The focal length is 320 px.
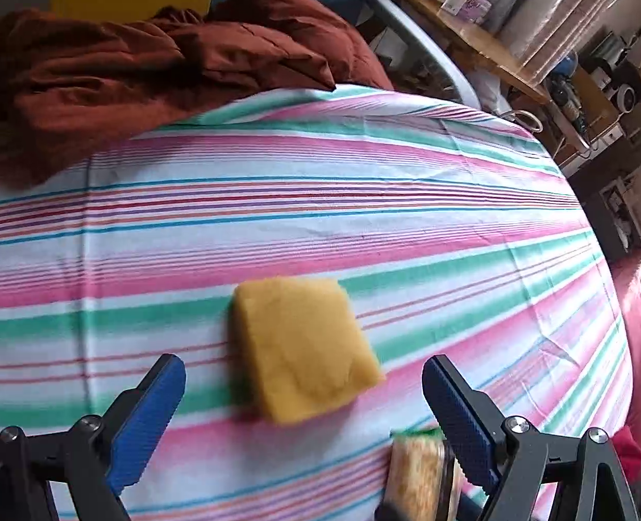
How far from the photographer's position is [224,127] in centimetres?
21.9

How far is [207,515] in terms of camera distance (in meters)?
0.12

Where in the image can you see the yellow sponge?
(302,347)

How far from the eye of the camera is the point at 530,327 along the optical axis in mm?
254

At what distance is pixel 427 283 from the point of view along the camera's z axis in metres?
0.23

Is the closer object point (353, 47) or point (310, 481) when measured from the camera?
point (310, 481)

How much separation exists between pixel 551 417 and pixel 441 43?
0.90m

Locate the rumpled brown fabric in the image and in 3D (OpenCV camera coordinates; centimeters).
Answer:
(160,69), at (-11.1, -13.7, 17.8)

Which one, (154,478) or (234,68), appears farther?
(234,68)

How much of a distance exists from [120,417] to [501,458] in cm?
10.5

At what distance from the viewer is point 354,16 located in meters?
0.66

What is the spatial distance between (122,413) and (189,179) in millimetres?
154

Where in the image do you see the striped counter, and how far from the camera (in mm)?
(357, 226), 223 mm

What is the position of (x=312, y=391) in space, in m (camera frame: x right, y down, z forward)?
(-0.003, 0.062, 0.143)

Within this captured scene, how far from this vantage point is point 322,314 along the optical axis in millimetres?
160

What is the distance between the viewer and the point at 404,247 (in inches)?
9.11

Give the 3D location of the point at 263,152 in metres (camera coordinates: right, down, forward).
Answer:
(-0.041, -0.078, 0.221)

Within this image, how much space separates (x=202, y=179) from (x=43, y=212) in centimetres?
10.9

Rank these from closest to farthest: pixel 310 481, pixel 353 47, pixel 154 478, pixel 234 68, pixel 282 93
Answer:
pixel 154 478, pixel 310 481, pixel 234 68, pixel 282 93, pixel 353 47

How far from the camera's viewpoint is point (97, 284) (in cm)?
14.2
